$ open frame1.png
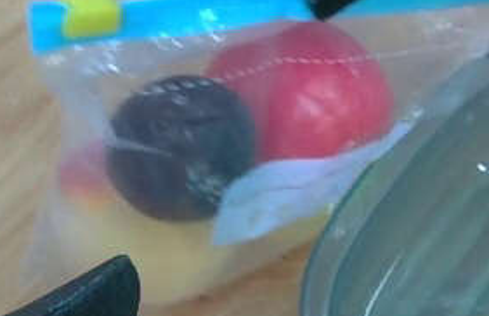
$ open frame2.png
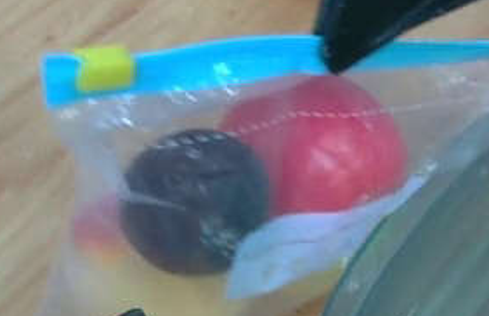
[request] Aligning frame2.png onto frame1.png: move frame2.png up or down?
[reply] up
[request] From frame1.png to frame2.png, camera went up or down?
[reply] up
